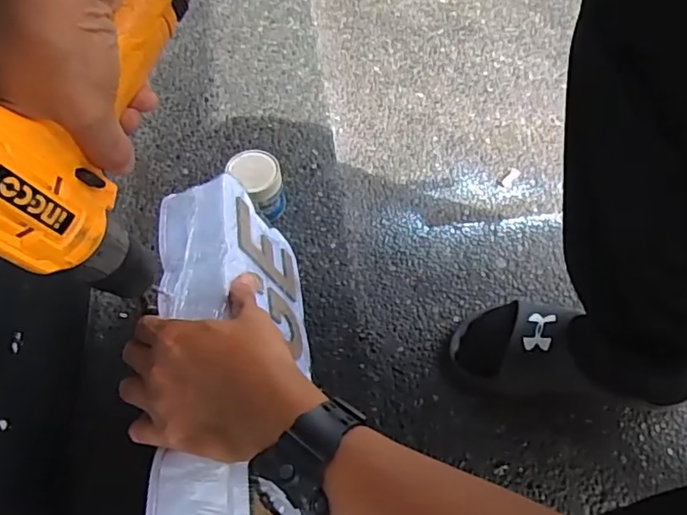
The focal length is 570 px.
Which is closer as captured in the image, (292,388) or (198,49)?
(292,388)

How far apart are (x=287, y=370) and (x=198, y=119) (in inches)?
22.26

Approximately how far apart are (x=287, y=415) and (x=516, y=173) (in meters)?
0.654

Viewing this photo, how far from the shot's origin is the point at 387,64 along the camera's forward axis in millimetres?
985

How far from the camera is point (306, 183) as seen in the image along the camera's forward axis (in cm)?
75.8

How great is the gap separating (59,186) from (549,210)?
697 millimetres

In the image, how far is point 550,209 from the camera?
2.754ft

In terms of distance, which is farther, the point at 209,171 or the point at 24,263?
the point at 209,171

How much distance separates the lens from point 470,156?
34.99 inches

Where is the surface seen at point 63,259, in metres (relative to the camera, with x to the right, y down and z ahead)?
(-0.160, 0.001, 0.328)

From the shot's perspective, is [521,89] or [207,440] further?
[521,89]

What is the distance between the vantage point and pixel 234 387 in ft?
1.125

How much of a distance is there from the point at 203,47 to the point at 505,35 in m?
0.535

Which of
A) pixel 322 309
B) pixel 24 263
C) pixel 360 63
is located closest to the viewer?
pixel 24 263

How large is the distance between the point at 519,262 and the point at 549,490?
298 mm

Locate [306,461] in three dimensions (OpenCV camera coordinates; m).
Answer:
(-0.019, 0.106, 0.298)

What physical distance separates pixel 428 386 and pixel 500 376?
0.088m

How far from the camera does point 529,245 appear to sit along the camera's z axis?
0.809m

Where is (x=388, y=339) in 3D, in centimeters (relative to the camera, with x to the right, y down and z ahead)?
(5.7, 10.4, 73.2)

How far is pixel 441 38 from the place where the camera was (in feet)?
3.367

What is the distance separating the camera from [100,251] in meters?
0.345

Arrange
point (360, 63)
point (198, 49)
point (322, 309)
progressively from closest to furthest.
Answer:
point (322, 309) < point (198, 49) < point (360, 63)

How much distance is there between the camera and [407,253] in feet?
2.620
